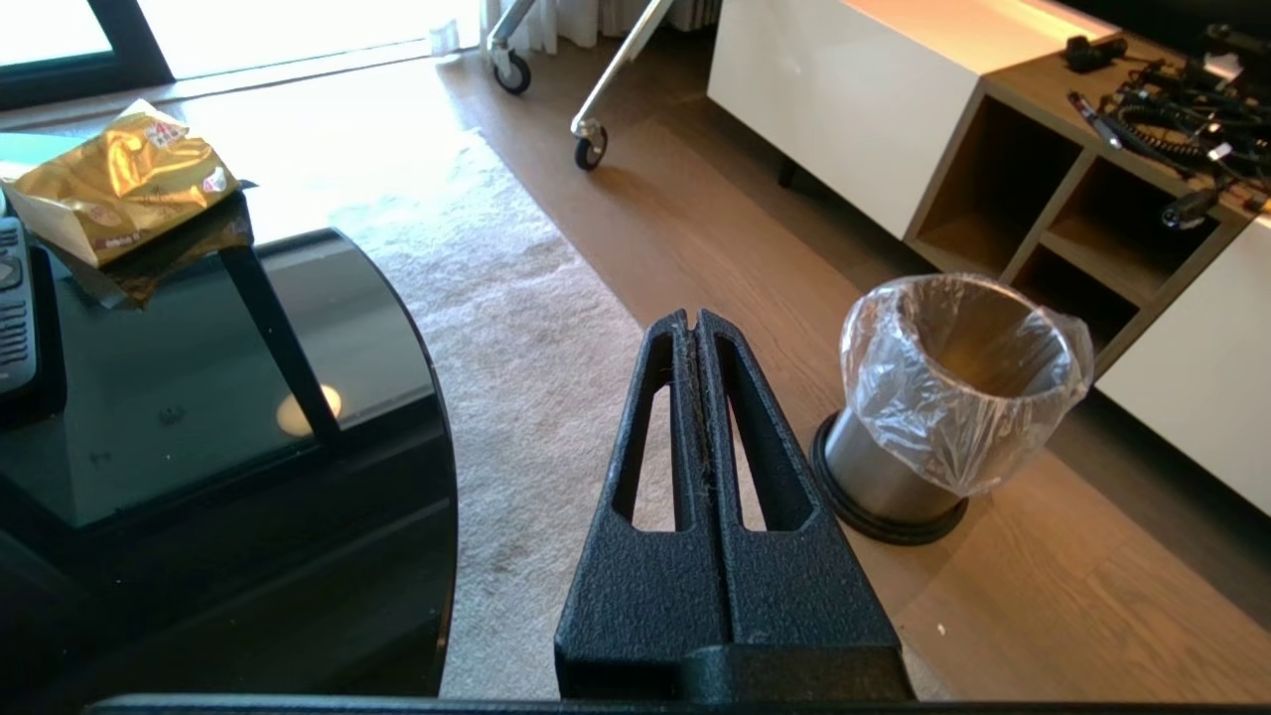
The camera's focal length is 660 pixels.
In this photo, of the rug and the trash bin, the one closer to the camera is the trash bin.
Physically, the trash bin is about 36cm in length.
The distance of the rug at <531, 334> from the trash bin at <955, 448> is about 67cm.
